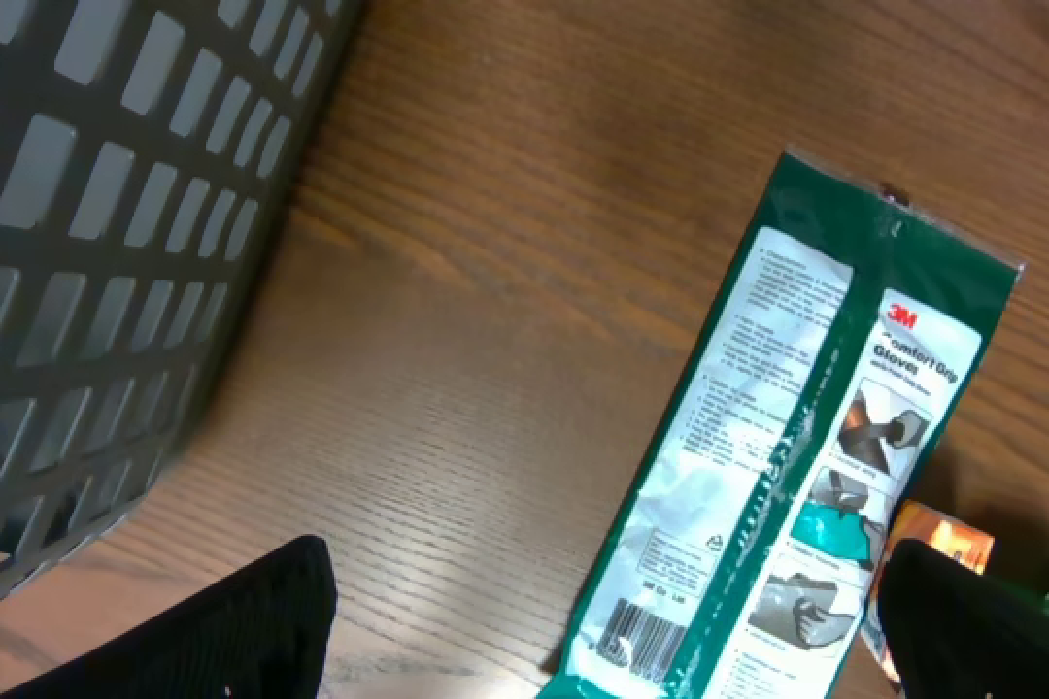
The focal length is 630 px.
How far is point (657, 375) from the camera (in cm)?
31.8
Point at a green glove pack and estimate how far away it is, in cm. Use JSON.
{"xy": [859, 301], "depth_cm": 31.2}
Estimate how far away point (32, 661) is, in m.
0.305
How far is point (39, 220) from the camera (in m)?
0.148
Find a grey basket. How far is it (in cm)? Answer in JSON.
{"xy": [152, 96], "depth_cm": 16.8}
